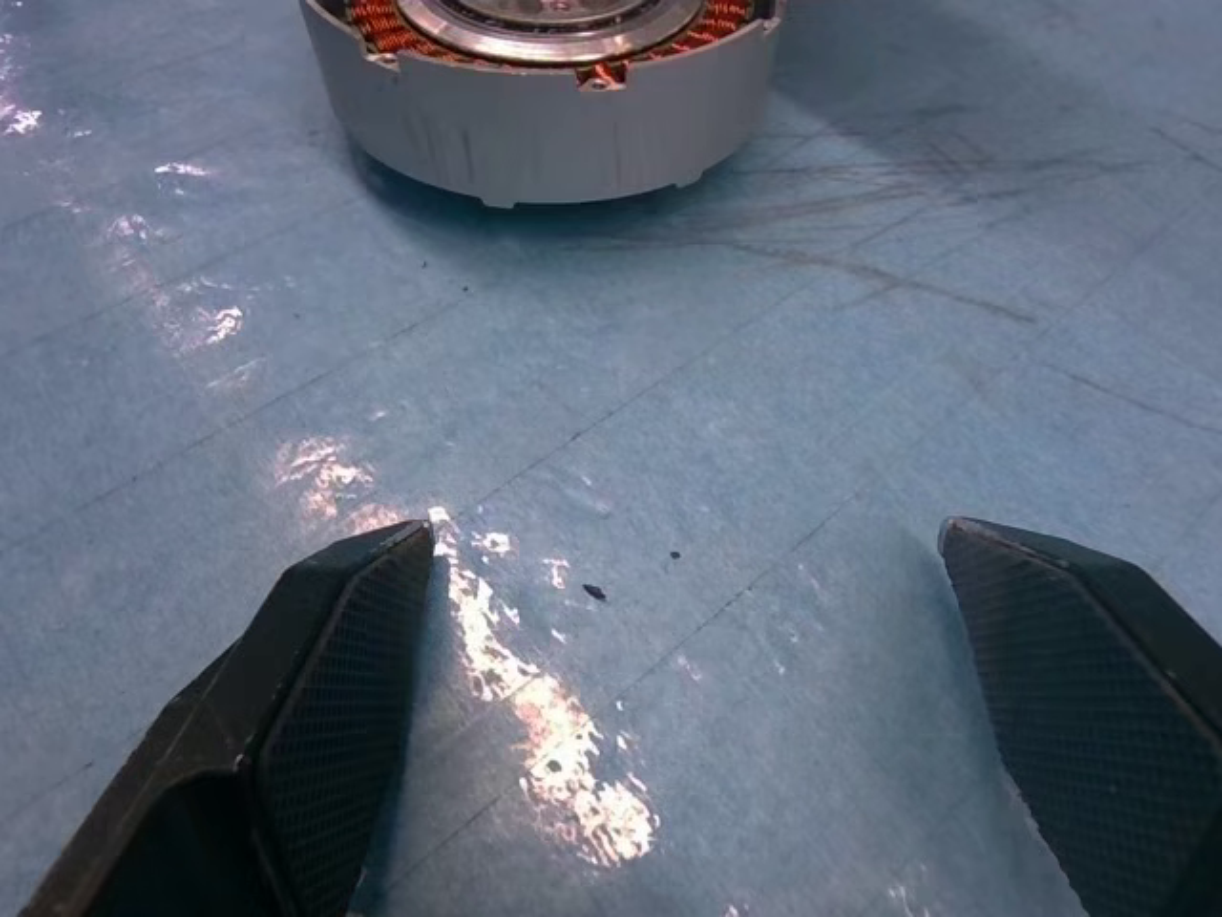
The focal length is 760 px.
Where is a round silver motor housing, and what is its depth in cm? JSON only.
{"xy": [506, 134], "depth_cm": 12.3}
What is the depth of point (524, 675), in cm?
9.9
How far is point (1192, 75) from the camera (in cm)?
18.1
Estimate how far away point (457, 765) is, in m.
0.093
